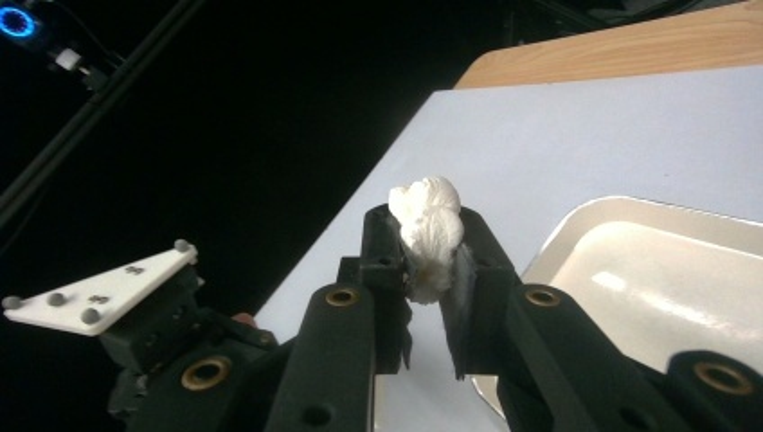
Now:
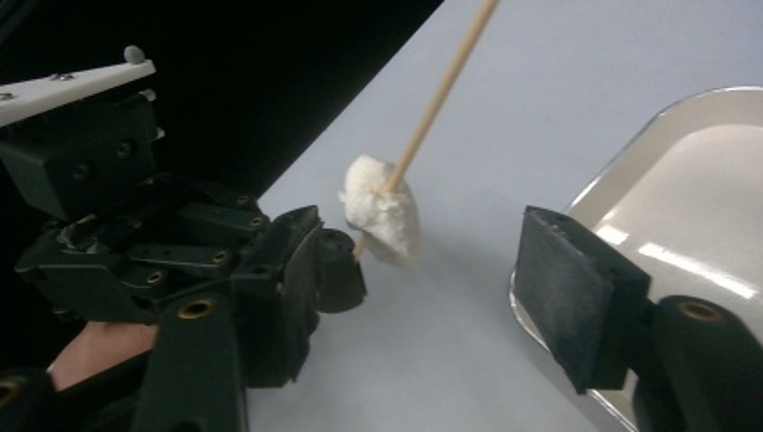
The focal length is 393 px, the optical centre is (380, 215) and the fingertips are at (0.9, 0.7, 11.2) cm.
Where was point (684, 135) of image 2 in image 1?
[585, 232]
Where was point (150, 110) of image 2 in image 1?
[193, 272]
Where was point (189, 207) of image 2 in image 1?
[226, 343]
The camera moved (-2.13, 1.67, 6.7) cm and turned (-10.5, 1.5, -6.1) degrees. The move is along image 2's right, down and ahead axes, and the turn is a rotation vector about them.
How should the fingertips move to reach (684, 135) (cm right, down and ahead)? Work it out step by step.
In image 1: (585, 232)
Lens distortion: small
Without the rotation = (585, 232) rotated by (10.5, -1.5, 6.1) degrees = (574, 181)
Disparity in x = 574 - 684 = -110 px
Pixels from centre = 574 - 380 = 194 px
Depth = (focal length · move right - pixels from centre · move ahead) / disparity = (393 · (-2.13) - 194 · 6.7) / (-110) = (-837.09 - 1299.8) / (-110) = -2136.89 / (-110) = 19.4 cm
Right of the camera ≈ 15.2 cm
Down from the camera ≈ -4.0 cm
From the fingertips = (right, down, depth) - fingertips = (15.2, -4.0, 19.4) - (0.9, 0.7, 11.2) = (14.3, -4.7, 8.2) cm
Between the fingers? no
